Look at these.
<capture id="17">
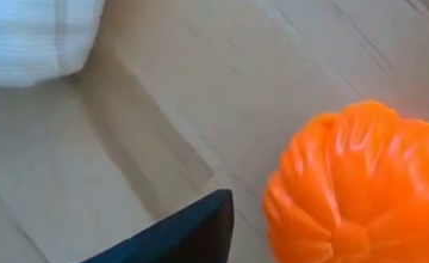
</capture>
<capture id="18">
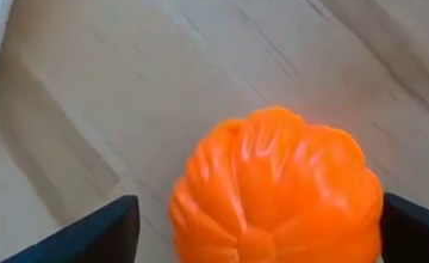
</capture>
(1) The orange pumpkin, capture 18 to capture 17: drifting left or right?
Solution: right
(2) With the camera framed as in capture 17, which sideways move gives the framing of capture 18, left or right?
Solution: right
